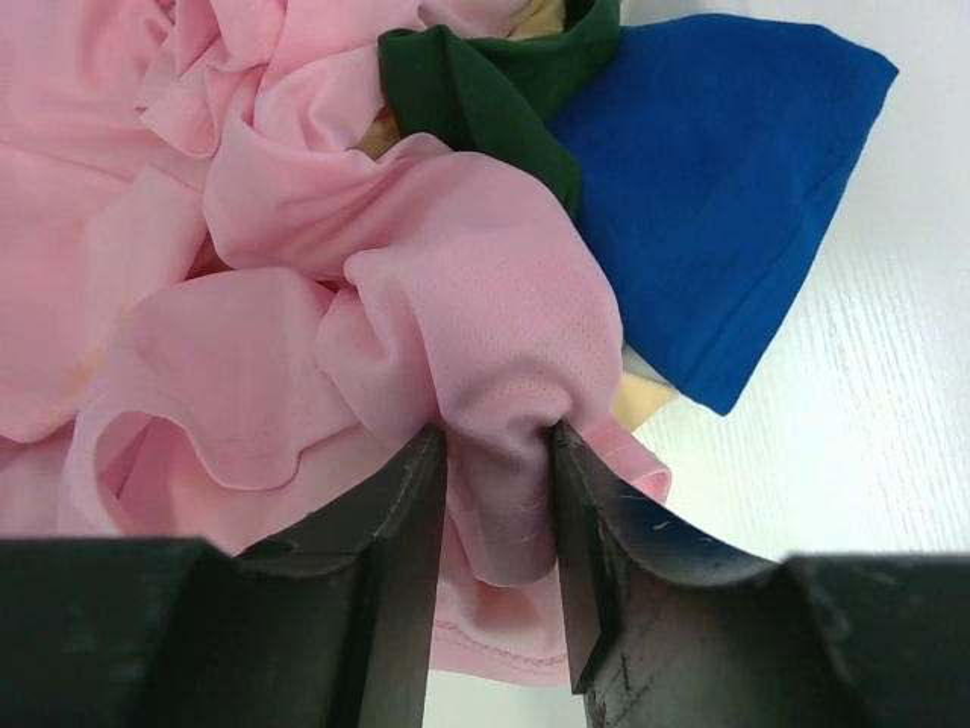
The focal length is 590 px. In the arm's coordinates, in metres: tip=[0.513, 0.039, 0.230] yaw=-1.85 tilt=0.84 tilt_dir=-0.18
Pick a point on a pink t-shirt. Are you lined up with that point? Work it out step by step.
Pink t-shirt: pixel (273, 304)
Spot straight below the gripper: (496, 441)
Gap right in the picture: about -0.067 m
Gap up in the picture: about 0.036 m
Picture right, in the arm's axes = (cos(yaw), sin(yaw)) = (cos(-1.85), sin(-1.85)) = (-0.276, -0.961)
Picture up, in the arm's axes = (-sin(yaw), cos(yaw)) = (0.961, -0.276)
Move = gap right * picture right + gap up * picture up = -0.067 * (-0.276, -0.961) + 0.036 * (0.961, -0.276) = (0.053, 0.054) m
New position = tip + move = (0.513, 0.039) + (0.053, 0.054) = (0.566, 0.093) m
Distance to move = sqrt(0.053^2 + 0.054^2) = 0.076 m
Lined up (within 0.02 m)? 0.076 >= 0.02, so no
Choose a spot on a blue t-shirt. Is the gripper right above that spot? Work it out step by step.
Blue t-shirt: pixel (711, 199)
Spot straight below the gripper: (496, 441)
Gap right in the picture: about 0.062 m
Gap up in the picture: about 0.069 m
Picture right, in the arm's axes = (cos(yaw), sin(yaw)) = (cos(-1.85), sin(-1.85)) = (-0.276, -0.961)
Picture up, in the arm's axes = (-sin(yaw), cos(yaw)) = (0.961, -0.276)
Move = gap right * picture right + gap up * picture up = 0.062 * (-0.276, -0.961) + 0.069 * (0.961, -0.276) = (0.049, -0.079) m
New position = tip + move = (0.513, 0.039) + (0.049, -0.079) = (0.562, -0.040) m
Distance to move = sqrt(0.049^2 + (-0.079)^2) = 0.093 m
Lined up (within 0.02 m)? 0.093 >= 0.02, so no
